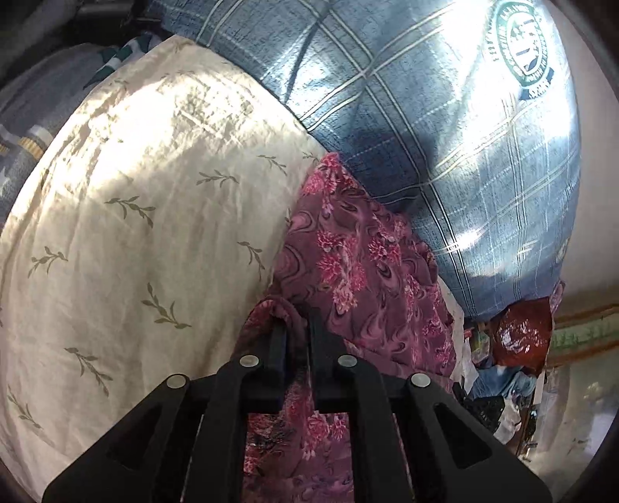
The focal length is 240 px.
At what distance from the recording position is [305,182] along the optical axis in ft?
0.581

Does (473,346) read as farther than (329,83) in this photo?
Yes

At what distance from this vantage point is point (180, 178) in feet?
0.353

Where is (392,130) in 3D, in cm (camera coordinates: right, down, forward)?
(8.9, -11.7, 19.2)

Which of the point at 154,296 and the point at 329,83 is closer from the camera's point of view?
the point at 154,296

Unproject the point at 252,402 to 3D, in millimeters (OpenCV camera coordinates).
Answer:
(-15, 49, 67)

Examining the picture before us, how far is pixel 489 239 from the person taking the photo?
297mm

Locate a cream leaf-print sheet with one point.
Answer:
[135, 217]

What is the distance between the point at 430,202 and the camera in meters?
0.254

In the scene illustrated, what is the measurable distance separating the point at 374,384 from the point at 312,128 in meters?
0.209

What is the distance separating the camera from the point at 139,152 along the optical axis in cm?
9.3

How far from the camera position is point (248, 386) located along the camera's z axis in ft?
0.232

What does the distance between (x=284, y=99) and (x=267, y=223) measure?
0.408 ft

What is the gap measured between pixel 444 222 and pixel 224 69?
1.011ft

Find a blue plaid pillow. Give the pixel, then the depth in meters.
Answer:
[445, 136], 0.185 meters

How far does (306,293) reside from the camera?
0.126 meters

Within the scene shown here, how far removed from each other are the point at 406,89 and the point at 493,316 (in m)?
0.722

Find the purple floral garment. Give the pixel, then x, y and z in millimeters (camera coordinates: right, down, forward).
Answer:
[348, 271], at (32, 11, 149)

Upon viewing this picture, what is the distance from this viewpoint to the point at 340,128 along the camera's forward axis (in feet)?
0.654

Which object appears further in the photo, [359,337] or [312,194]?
[312,194]
